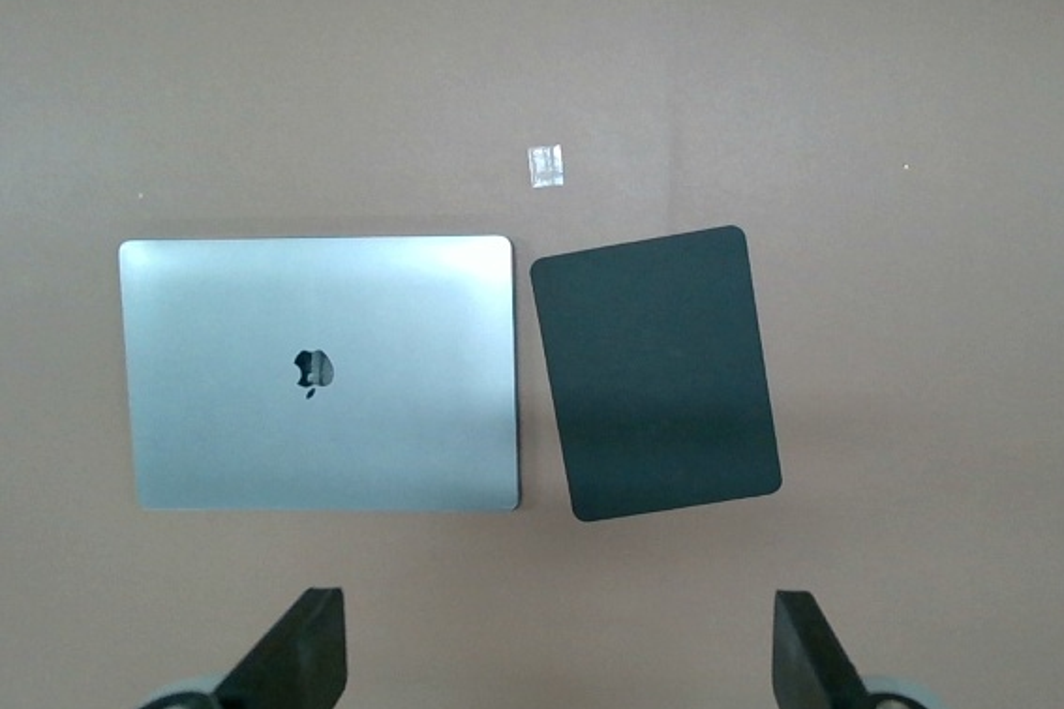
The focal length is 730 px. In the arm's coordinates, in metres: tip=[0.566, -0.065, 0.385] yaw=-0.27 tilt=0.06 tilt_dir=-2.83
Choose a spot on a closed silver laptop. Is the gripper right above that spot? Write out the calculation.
Closed silver laptop: pixel (319, 372)
Going straight down, the gripper lands at: (620, 351)
Error right in the image ≈ -0.228 m
Error up in the image ≈ -0.012 m
Image right, in the arm's axes = (cos(yaw), sin(yaw)) = (cos(-0.27), sin(-0.27)) = (0.964, -0.267)
Image up, in the arm's axes = (-sin(yaw), cos(yaw)) = (0.267, 0.964)
Move = error right × image right + error up × image up = -0.228 × (0.964, -0.267) + (-0.012) × (0.267, 0.964) = (-0.223, 0.049) m
Goal = tip + move = (0.566, -0.065) + (-0.223, 0.049) = (0.343, -0.016) m
Distance to move = √((-0.223)² + 0.049²) = 0.228 m
Lined up (within 0.02 m)? 0.228 ≥ 0.02, so no
